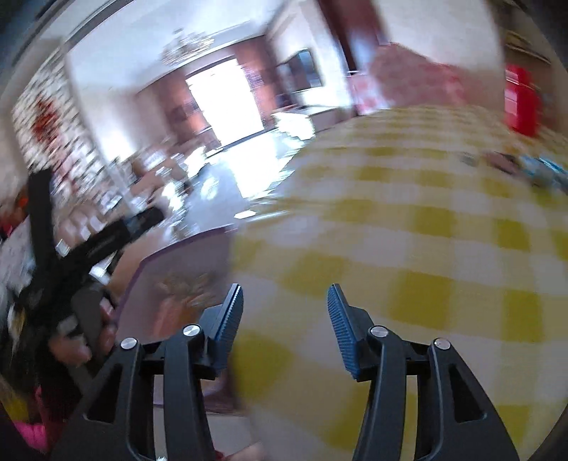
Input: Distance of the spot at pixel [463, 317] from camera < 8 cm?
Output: Nope.
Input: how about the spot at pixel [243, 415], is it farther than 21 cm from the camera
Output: Nope.
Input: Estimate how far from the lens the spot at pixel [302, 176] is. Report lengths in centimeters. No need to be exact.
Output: 43 cm.
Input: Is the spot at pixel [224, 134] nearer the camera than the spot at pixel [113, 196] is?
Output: Nope.
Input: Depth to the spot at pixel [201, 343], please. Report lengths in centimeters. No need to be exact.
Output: 7 cm.
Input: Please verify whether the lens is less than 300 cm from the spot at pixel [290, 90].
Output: Nope.
